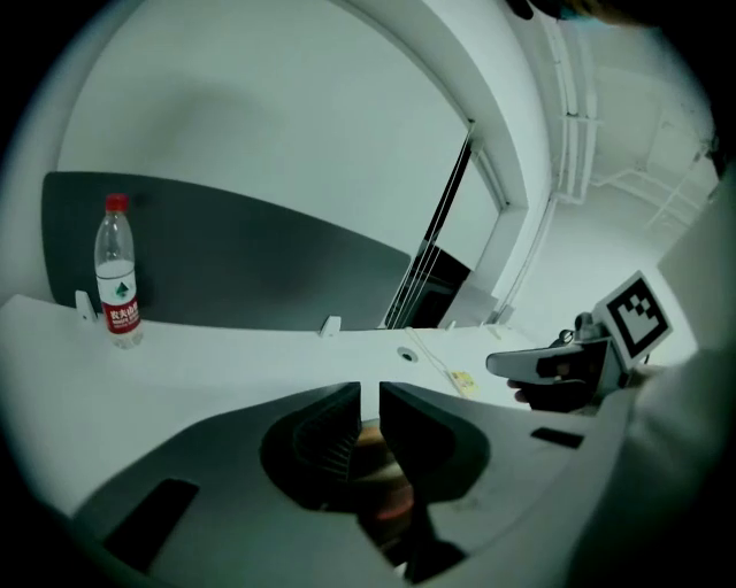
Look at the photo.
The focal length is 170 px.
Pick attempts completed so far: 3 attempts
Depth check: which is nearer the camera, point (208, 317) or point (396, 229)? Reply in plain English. In the comparison between point (208, 317) and point (396, 229), the closer to the camera is point (208, 317).
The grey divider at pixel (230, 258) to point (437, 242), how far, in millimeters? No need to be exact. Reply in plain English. Between the grey divider at pixel (230, 258) and point (437, 242), the distance is 885 millimetres.
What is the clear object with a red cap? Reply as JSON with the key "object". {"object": "plastic bottle"}
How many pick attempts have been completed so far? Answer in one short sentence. 3 attempts have been completed so far.
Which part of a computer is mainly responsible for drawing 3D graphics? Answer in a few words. The graphics card (GPU)
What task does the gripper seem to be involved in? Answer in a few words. Possibly handling something on a desk
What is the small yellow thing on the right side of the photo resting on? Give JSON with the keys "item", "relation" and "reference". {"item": "small yellow thing", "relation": "on", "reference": "white desk"}
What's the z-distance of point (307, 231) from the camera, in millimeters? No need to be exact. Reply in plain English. The z-distance from the camera to point (307, 231) is 273 millimetres.
